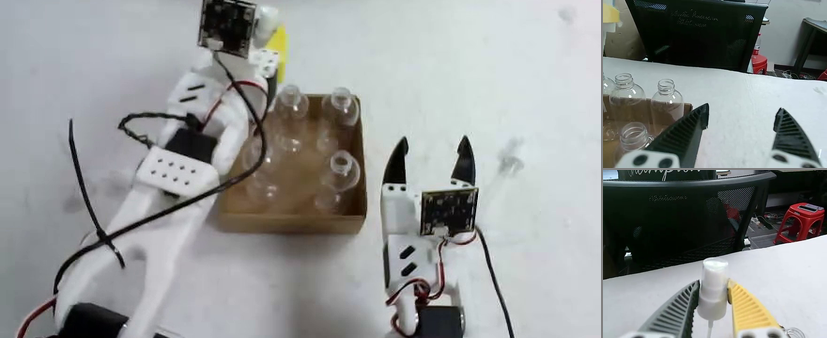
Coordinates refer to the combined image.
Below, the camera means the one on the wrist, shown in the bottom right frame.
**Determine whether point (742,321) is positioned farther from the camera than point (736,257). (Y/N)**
N

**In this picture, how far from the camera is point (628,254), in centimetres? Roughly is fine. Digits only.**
63

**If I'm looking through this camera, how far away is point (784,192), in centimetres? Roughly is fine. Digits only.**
206

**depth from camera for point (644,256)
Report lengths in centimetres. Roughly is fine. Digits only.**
57

